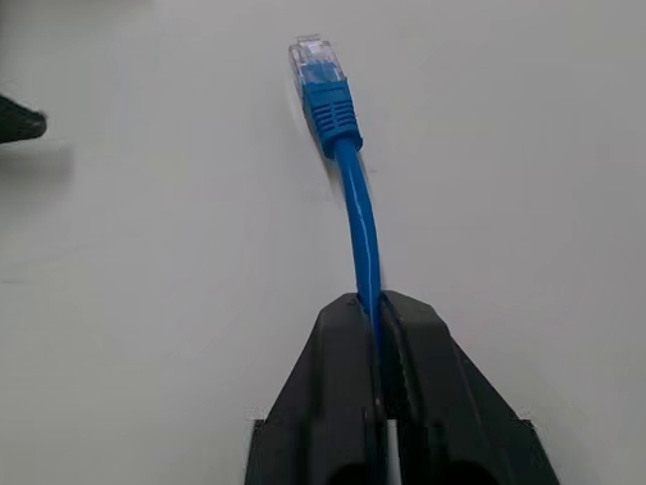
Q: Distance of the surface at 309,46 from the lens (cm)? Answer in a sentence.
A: The surface at 309,46 sits 14.1 centimetres from the camera.
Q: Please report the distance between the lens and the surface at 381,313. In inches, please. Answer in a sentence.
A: The estimated depth of the surface at 381,313 from the camera is 3.6 inches.
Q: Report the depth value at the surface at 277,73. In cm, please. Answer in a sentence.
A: The surface at 277,73 sits 15.0 centimetres from the camera.
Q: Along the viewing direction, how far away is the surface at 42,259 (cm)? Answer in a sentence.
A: From the viewpoint of this photo, the surface at 42,259 is 11.5 centimetres away.
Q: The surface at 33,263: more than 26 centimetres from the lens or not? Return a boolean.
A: False
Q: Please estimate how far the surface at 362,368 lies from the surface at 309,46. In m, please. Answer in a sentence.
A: The direct distance between the surface at 362,368 and the surface at 309,46 works out to 0.100 metres.
